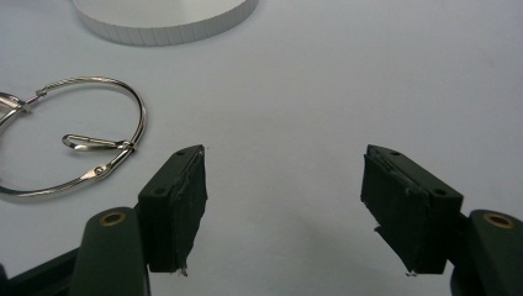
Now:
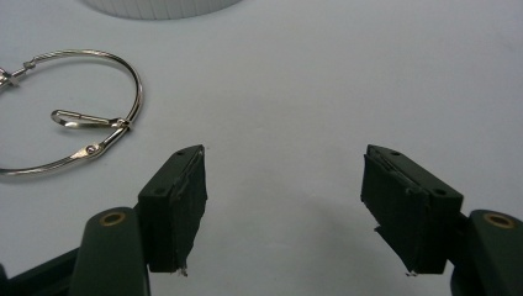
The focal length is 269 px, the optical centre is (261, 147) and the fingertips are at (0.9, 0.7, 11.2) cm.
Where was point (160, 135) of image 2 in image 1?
[163, 155]
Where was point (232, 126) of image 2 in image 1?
[230, 144]
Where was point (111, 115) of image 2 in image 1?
[117, 137]
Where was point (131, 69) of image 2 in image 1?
[135, 94]
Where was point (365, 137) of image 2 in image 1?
[358, 145]
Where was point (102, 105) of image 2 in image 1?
[109, 128]
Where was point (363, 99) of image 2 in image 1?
[355, 109]
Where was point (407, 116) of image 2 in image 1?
[398, 124]
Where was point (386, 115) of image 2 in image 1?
[378, 123]
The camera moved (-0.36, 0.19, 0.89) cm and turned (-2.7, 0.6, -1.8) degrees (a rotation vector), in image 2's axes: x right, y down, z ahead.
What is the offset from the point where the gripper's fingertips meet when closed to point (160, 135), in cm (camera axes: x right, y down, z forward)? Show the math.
Match in image 1: (163, 155)
Lens distortion: small
Without the rotation = (163, 155) rotated by (2.7, -0.6, 1.8) degrees = (160, 139)
Shift in y = 139 − 135 = 4 px, too small to triangulate
Depth by eye ≈ 14.3 cm
Right of the camera = (x − centre x) × depth ÷ focal length = (160 − 261) × 14.3 ÷ 269 = -5.4 cm
Down from the camera = (y − centre y) × depth ÷ focal length = (135 − 147) × 14.3 ÷ 269 = -0.6 cm
From the fingertips = (right, down, depth) − fingertips = (-5.4, -0.6, 14.3) − (0.9, 0.7, 11.2) = (-6.3, -1.3, 3.1) cm
Between the fingers? no
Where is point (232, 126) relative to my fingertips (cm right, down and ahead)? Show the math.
Match in image 1: (230, 144)
Lens distortion: small
Without the rotation = (230, 144) rotated by (2.7, -0.6, 1.8) degrees = (227, 130)
Shift in x = 227 − 232 = -5 px, too small to triangulate
Depth by eye ≈ 14.8 cm
Right of the camera = (x − centre x) × depth ÷ focal length = (232 − 261) × 14.8 ÷ 269 = -1.6 cm
Down from the camera = (y − centre y) × depth ÷ focal length = (126 − 147) × 14.8 ÷ 269 = -1.2 cm
From the fingertips = (right, down, depth) − fingertips = (-1.6, -1.2, 14.8) − (0.9, 0.7, 11.2) = (-2.5, -1.9, 3.6) cm
Between the fingers? no
